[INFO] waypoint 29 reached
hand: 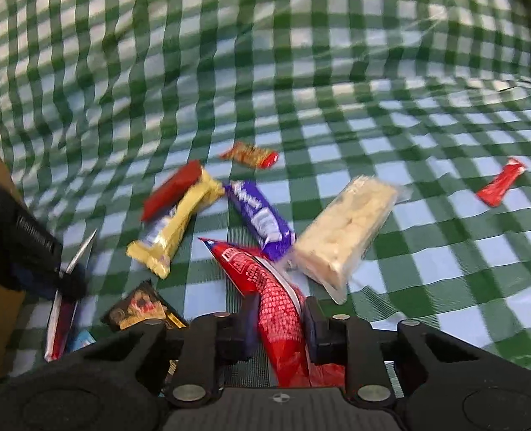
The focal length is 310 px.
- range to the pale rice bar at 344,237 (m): 0.20
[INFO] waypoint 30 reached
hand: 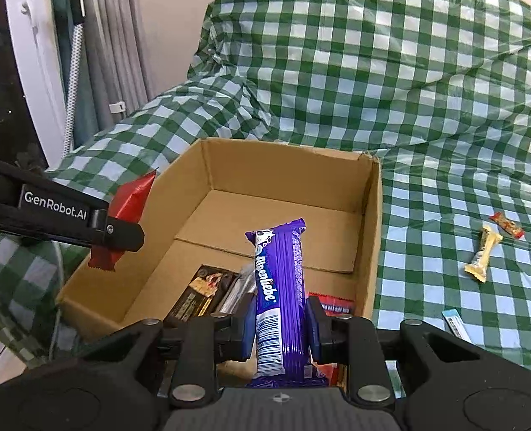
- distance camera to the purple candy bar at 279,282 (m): 0.14
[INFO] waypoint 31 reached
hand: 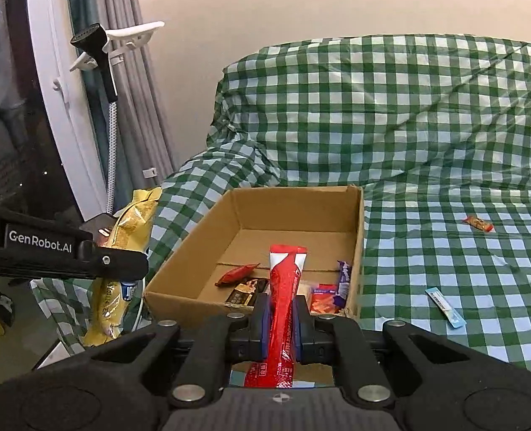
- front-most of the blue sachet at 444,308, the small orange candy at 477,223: blue sachet
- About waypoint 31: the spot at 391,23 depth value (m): 0.76
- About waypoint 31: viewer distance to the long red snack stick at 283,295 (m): 0.14
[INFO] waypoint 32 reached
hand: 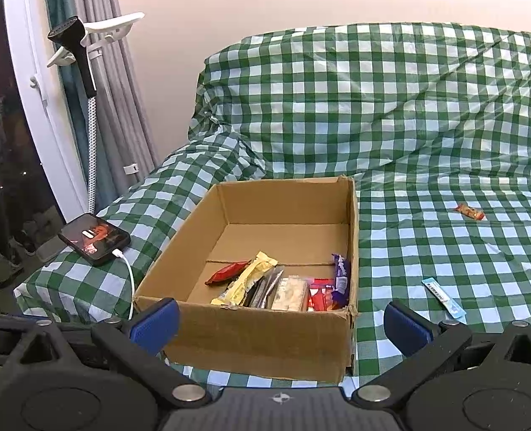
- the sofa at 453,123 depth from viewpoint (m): 0.68
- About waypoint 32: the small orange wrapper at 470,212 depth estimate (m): 0.60
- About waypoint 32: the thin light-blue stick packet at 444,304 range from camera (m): 0.41
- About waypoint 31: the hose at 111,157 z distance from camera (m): 0.87
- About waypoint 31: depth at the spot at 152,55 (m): 1.09
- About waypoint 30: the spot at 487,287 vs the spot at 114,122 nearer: spot at 487,287
